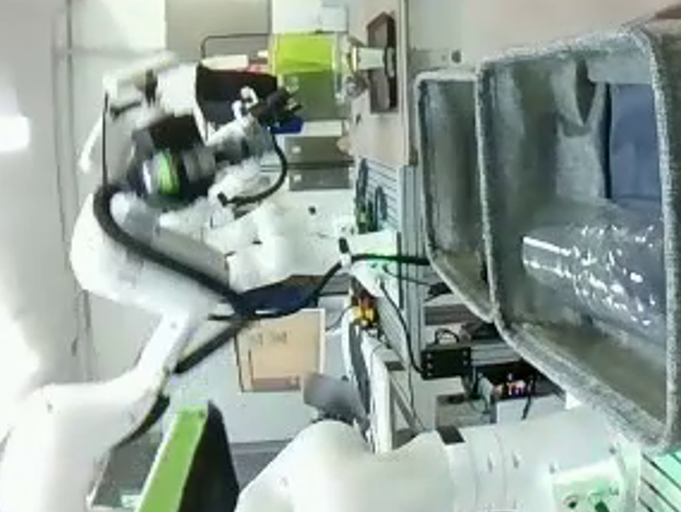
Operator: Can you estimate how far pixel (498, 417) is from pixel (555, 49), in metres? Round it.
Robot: around 2.05 m
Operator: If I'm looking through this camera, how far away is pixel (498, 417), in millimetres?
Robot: around 2423 mm
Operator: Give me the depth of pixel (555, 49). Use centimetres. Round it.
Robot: around 48 cm
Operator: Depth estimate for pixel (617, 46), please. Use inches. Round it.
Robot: around 16 in
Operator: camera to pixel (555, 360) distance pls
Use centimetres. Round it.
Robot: around 57 cm
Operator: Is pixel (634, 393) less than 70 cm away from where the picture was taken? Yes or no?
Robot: yes
